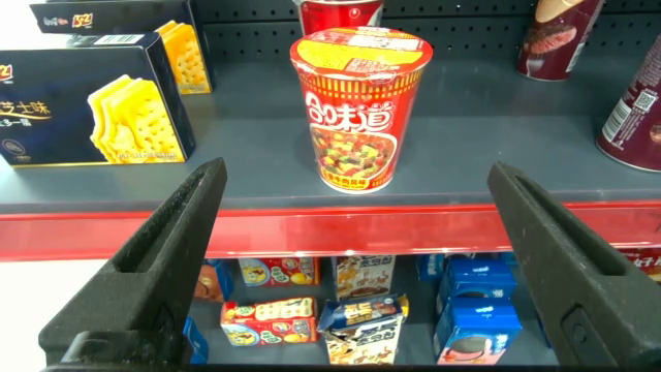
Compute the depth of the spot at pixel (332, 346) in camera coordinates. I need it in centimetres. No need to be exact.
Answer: about 44 centimetres
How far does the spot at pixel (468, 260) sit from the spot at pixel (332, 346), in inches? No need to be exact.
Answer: about 10 inches
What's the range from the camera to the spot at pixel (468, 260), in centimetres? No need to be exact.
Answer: about 52 centimetres
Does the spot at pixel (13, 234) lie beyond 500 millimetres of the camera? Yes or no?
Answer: no
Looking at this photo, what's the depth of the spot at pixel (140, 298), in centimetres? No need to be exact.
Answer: about 7 centimetres
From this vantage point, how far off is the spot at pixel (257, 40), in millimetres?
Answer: about 441 millimetres
